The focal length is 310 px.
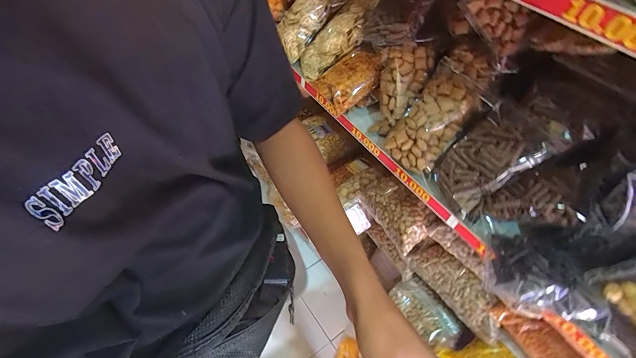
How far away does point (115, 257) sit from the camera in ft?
0.764

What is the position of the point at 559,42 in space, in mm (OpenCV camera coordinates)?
(375, -212, 481)

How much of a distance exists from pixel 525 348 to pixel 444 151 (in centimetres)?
44.8

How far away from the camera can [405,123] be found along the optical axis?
2.035 ft

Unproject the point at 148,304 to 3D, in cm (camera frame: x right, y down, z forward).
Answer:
(-16.2, 11.9, 29.5)

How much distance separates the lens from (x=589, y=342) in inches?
17.67

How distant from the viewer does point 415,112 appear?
609 mm

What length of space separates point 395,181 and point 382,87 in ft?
0.804

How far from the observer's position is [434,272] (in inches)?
30.37

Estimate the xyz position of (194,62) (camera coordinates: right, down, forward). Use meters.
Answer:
(-0.099, -0.092, 0.246)

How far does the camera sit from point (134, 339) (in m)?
0.284

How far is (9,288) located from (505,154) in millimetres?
605

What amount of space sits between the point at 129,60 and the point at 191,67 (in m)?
0.050

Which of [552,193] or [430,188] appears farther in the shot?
[430,188]

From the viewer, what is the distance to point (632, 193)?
39.1 cm

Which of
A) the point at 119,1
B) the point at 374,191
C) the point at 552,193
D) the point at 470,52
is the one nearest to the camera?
the point at 119,1

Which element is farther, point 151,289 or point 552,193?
point 552,193

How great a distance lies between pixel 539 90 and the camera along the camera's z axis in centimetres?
56.9

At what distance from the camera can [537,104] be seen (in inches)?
23.07

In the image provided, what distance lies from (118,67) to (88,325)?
8.26 inches

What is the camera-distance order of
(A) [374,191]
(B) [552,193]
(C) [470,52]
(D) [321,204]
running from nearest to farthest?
(D) [321,204], (B) [552,193], (C) [470,52], (A) [374,191]

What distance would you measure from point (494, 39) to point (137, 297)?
0.656m

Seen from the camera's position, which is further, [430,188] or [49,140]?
[430,188]
